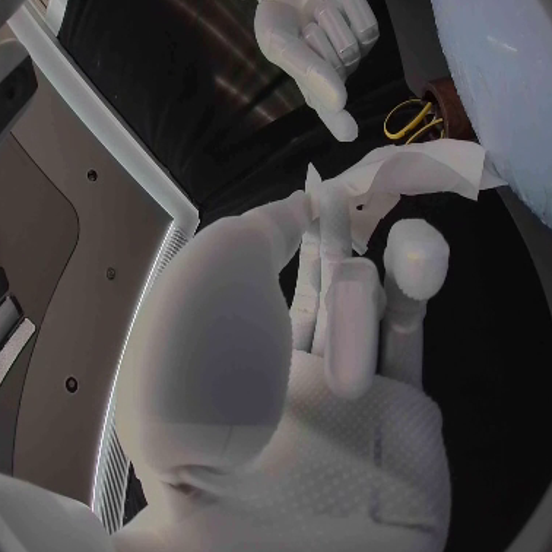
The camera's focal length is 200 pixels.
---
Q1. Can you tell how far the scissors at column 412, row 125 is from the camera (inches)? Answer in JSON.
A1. {"result_in": 9}

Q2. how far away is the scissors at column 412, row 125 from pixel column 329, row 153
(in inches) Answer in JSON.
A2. {"result_in": 26}

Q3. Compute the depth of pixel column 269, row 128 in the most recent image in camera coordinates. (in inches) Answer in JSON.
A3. {"result_in": 40}

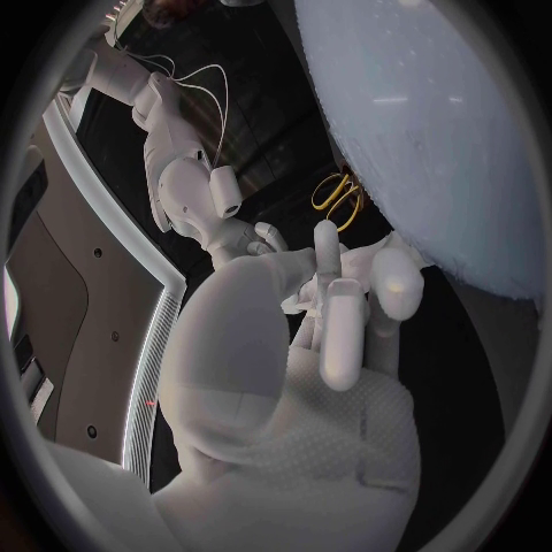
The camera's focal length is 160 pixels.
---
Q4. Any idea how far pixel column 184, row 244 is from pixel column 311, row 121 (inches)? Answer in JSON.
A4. {"result_in": 51}

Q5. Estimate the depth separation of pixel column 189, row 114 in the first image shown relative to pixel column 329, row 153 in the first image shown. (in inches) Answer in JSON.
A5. {"result_in": 7}

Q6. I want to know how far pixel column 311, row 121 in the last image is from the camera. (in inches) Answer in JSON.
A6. {"result_in": 30}

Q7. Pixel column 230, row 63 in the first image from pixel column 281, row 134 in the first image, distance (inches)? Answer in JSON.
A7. {"result_in": 17}

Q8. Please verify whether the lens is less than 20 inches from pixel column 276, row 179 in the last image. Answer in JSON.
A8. {"result": false}

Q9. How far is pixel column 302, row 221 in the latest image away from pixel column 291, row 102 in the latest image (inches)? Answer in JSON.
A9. {"result_in": 23}

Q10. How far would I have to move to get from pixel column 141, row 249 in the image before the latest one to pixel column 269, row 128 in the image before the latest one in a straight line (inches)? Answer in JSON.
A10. {"result_in": 41}

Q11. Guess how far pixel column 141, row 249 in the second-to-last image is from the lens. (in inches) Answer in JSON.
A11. {"result_in": 45}

